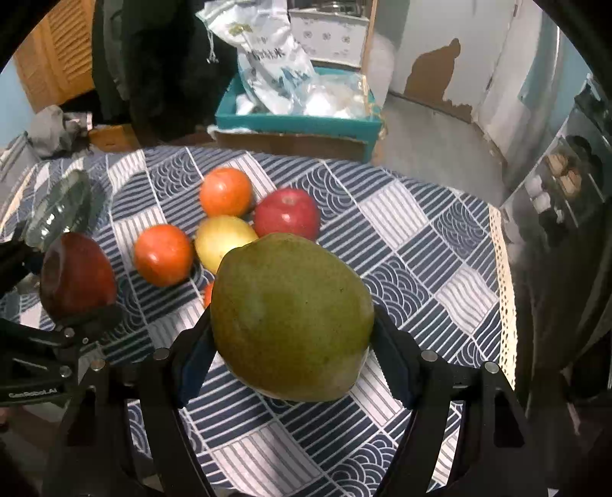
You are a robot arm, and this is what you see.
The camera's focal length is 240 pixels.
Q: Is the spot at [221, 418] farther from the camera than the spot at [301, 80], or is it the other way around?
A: The spot at [301, 80].
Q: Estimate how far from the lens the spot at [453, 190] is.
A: 28.7 centimetres.
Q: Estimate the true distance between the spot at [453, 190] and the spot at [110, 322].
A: 41.8 centimetres.
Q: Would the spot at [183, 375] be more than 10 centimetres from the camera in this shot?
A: No.
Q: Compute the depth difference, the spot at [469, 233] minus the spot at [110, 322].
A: 15.3 centimetres.
